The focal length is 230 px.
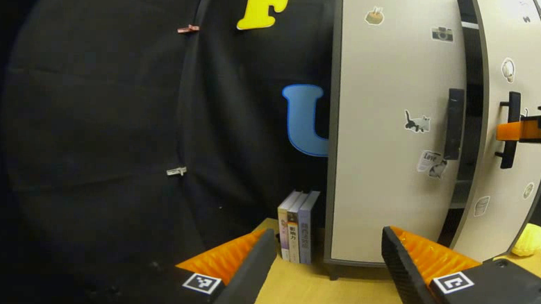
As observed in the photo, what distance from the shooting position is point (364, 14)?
33.9 cm

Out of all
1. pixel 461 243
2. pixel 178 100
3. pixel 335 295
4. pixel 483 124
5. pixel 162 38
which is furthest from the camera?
pixel 178 100

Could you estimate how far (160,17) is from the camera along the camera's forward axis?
2.245 ft

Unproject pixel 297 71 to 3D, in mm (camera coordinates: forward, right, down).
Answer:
(810, 95, -353)

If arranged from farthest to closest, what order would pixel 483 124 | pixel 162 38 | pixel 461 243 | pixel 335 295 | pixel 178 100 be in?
1. pixel 178 100
2. pixel 162 38
3. pixel 335 295
4. pixel 461 243
5. pixel 483 124

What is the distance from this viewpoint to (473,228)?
298 mm

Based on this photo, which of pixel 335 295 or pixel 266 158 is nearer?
pixel 335 295

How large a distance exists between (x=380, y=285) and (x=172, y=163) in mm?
956

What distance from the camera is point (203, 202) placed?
110.1 cm

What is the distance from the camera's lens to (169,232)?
0.930 metres

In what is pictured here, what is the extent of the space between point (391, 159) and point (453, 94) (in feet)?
0.618

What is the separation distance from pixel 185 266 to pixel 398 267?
11.7 cm

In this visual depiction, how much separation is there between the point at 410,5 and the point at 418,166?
15.19 inches

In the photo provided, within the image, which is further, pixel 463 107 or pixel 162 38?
pixel 162 38

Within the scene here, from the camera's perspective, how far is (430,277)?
0.225 feet

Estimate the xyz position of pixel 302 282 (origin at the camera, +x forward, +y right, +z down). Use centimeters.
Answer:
(60.2, 6.8, 48.0)

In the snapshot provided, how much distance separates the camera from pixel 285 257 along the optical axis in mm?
704

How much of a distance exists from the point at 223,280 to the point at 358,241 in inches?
18.43

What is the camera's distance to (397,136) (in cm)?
37.1

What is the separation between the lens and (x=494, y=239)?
0.283m

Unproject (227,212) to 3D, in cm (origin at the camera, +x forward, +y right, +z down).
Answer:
(111.3, -23.6, 35.7)

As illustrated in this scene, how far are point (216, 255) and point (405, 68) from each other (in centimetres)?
43.4

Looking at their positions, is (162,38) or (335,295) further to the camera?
(162,38)
